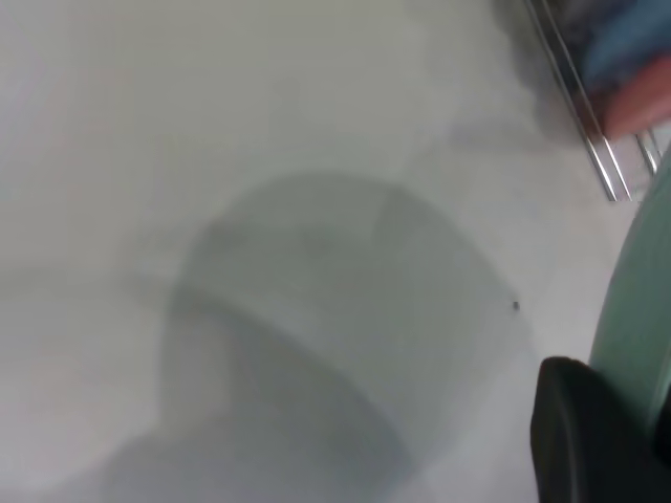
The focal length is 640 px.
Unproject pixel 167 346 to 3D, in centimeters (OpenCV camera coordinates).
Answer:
(-5.2, 2.6, 19.3)

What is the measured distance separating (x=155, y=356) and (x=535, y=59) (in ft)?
1.042

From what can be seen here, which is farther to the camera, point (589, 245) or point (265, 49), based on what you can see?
point (589, 245)

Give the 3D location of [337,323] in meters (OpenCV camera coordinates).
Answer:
(-0.002, 0.024, 0.239)

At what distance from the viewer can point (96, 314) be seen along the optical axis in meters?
0.181

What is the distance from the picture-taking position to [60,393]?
0.171 m

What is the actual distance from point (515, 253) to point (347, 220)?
11.9cm

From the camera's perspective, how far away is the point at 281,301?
8.76 inches

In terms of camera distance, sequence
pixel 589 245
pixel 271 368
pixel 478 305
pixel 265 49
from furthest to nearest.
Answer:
1. pixel 589 245
2. pixel 478 305
3. pixel 265 49
4. pixel 271 368

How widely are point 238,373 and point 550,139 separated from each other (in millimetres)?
271

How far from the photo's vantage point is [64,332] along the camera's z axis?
0.175 metres

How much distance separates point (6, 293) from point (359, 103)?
166 millimetres

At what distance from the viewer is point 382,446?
0.785 ft

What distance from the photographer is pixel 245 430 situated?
0.203m

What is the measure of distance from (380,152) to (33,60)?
0.142 m

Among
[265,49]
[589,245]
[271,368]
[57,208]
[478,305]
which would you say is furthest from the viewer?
[589,245]

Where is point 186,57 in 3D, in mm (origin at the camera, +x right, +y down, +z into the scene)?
(-54, -71, 225)

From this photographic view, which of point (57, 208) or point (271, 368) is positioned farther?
point (271, 368)

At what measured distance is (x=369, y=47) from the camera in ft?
0.970

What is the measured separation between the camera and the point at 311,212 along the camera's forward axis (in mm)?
246

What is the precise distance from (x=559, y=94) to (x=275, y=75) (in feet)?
0.772

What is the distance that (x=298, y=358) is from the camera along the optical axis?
0.731ft

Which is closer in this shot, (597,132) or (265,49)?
(265,49)
